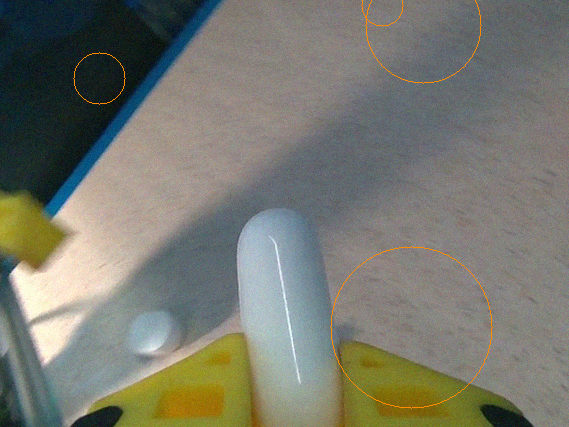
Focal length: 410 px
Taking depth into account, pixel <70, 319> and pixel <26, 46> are 42.0 cm apart.
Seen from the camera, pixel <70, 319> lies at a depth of 52.3 cm.
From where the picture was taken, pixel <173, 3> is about 73.3 cm away.
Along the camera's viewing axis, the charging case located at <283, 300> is 8.8 cm out.
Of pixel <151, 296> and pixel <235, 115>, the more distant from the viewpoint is pixel <235, 115>.
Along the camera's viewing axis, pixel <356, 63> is 45.3 cm out.
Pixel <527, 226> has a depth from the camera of 28.2 cm.
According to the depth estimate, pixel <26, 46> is 62.4 cm from the camera.
